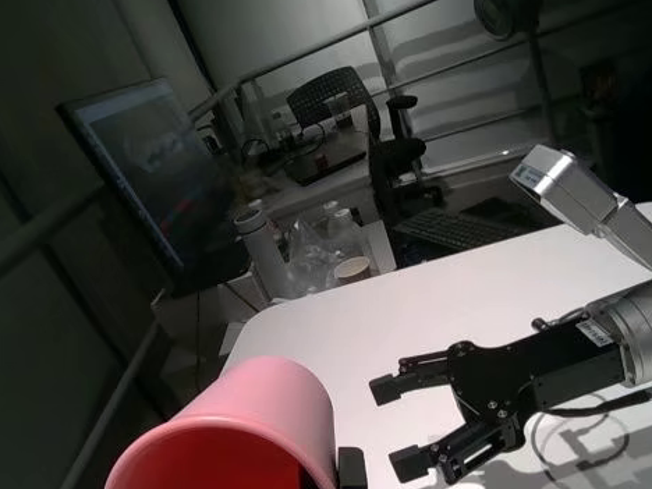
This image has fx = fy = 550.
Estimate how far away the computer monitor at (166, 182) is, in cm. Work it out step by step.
Actual span ≈ 45.9 cm
Edge pixels: (110, 92), (227, 279)
Span in pixels = sqrt((227 - 110)^2 + (279 - 92)^2) = 221 px
Depth = focal length * actual span / span in pixels = 550 * 45.9 / 221 = 114.2 cm
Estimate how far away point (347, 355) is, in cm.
65.8
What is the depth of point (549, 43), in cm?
276.0
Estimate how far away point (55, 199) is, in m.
1.42
